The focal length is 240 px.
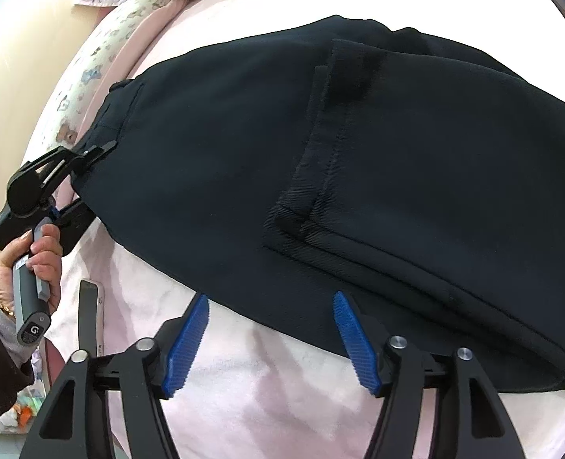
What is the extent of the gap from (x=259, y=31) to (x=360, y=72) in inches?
5.99

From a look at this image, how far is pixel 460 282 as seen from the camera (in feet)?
0.358

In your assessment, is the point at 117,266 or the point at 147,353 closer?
the point at 147,353

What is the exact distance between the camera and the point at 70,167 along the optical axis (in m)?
0.160

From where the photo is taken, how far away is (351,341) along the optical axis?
88 mm

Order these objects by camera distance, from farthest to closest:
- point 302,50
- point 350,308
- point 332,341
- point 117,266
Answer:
point 117,266 > point 302,50 > point 332,341 > point 350,308

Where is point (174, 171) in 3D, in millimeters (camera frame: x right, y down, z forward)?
(-89, -48, 182)

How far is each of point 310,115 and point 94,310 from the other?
0.298 metres

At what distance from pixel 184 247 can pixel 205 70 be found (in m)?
0.169

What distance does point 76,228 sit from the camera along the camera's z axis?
7.26 inches

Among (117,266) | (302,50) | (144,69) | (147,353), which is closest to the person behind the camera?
(147,353)

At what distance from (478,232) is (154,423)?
174 mm

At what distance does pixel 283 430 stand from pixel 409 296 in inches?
5.31

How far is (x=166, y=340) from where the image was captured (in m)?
0.075

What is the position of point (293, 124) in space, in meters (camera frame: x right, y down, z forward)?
(0.008, -0.077, 0.167)

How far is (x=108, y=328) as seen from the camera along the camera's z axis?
0.209m

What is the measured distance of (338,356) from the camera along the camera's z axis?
0.456 ft

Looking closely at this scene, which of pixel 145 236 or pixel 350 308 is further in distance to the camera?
pixel 145 236

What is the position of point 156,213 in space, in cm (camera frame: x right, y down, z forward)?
(-10.4, -1.3, 18.1)

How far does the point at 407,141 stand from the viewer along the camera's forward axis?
13.4 cm

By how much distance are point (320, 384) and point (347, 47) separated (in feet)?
0.778

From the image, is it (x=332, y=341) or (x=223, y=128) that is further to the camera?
(x=223, y=128)

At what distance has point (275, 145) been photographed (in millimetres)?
168
